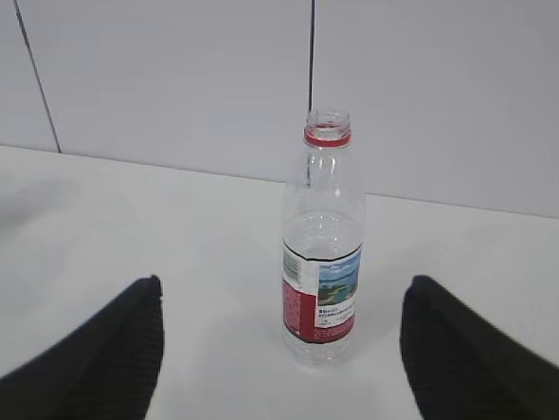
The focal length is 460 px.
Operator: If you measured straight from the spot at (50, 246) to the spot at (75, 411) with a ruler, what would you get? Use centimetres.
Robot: Approximately 53.0 centimetres
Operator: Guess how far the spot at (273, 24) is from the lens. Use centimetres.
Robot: Approximately 54.1 centimetres
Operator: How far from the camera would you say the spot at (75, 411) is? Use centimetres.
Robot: Approximately 7.4 centimetres
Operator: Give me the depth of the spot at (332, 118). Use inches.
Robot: Approximately 12.0 inches
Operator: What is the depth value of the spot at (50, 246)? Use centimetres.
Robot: Approximately 54.9 centimetres
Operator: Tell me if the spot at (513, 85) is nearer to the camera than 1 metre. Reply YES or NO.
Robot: YES
